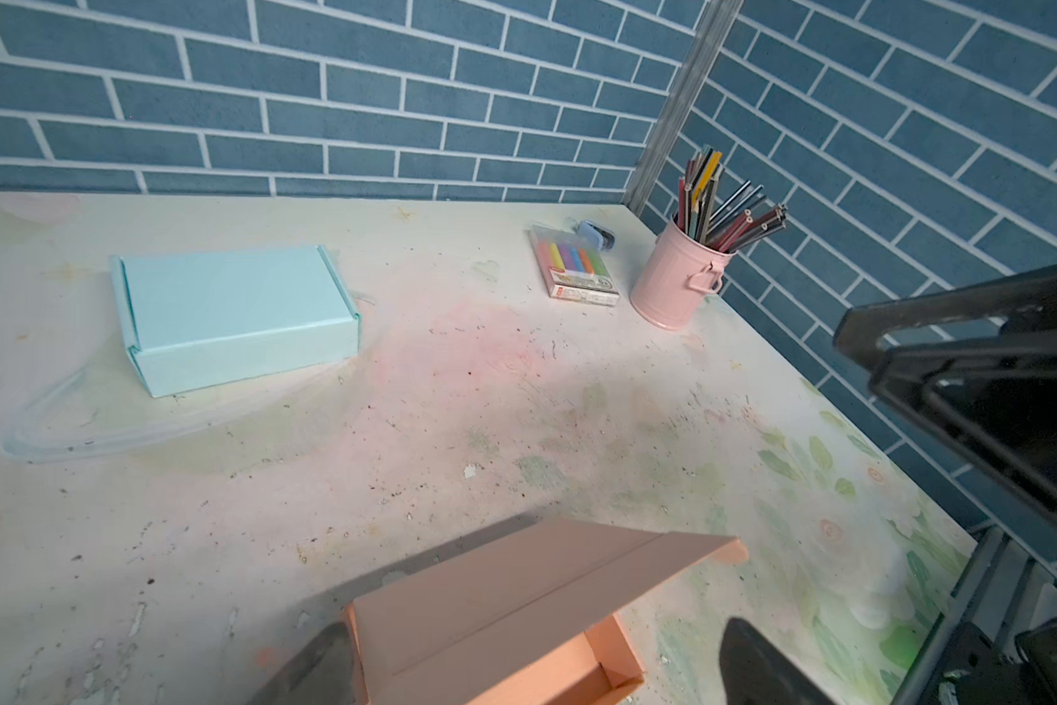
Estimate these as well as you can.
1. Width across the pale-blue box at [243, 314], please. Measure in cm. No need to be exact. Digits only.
11
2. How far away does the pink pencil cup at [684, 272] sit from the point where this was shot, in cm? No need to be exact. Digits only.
54
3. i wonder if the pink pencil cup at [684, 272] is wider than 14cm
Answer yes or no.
No
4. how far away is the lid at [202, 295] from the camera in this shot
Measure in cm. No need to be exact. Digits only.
33
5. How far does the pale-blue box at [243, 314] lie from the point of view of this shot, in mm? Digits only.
332
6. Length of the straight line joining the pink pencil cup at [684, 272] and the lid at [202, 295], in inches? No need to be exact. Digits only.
20
